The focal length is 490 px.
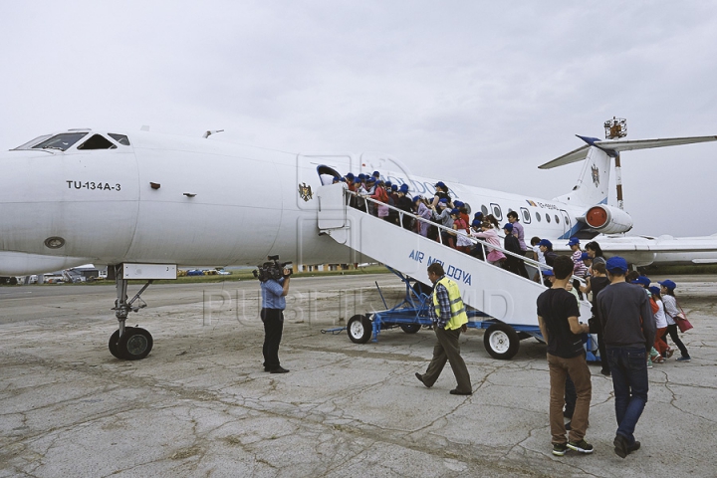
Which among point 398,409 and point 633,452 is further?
point 398,409

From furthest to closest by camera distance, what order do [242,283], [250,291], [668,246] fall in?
[242,283] > [250,291] > [668,246]

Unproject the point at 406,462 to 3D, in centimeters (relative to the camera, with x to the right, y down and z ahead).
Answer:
(38, 176, 386)

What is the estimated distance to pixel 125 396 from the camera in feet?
20.2

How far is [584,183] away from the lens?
23.0 m

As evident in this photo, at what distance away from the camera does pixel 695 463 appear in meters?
3.73

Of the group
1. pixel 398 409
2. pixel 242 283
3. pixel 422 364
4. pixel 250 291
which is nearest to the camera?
pixel 398 409

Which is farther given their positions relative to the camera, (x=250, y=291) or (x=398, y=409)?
(x=250, y=291)

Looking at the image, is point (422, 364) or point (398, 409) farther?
point (422, 364)

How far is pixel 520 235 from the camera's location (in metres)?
9.25

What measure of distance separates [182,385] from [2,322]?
13098 mm

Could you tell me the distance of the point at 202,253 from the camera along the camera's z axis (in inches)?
342

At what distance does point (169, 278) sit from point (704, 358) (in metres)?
8.83

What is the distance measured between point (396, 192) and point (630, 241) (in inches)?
369

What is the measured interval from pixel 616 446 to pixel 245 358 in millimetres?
6275

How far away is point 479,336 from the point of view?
10.7 meters

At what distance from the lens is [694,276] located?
36.9 m

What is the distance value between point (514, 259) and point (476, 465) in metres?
5.50

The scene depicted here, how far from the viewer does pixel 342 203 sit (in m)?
9.75

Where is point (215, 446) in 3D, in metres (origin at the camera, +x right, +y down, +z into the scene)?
(-1.26, 1.84, 4.32)

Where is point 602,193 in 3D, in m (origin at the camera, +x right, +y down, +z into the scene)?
(12.13, -2.25, 24.27)

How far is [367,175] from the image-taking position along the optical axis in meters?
10.8

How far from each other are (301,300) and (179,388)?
15929 millimetres
